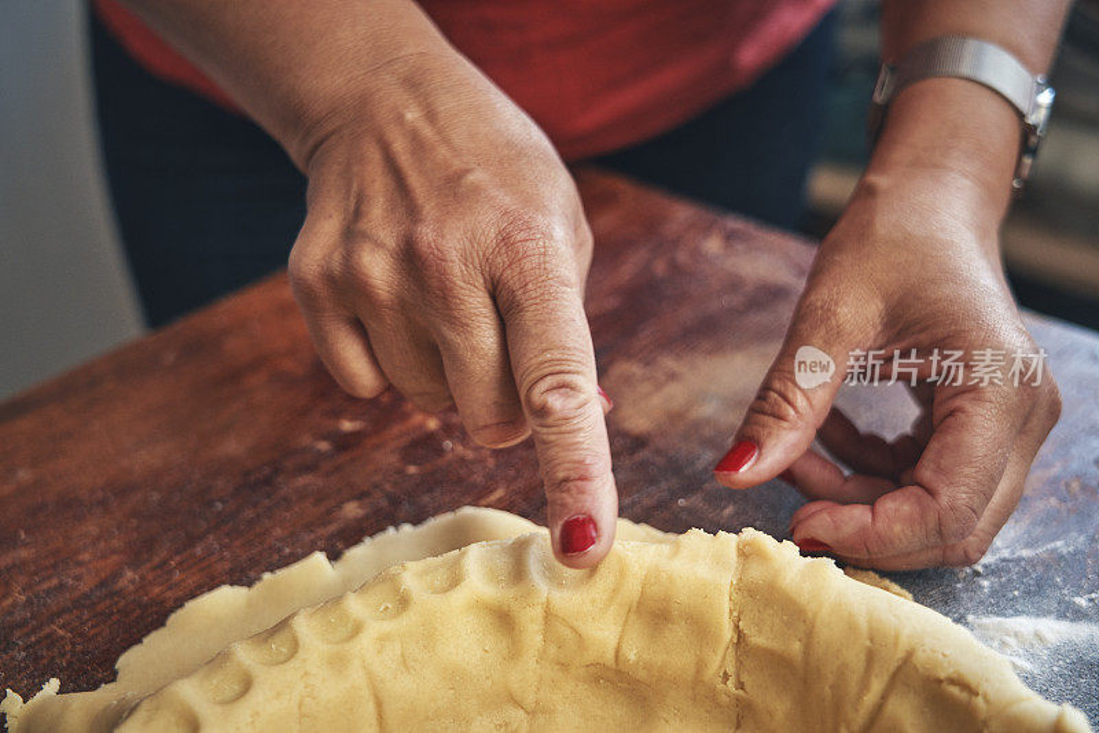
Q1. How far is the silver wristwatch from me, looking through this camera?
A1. roughly 43.8 cm

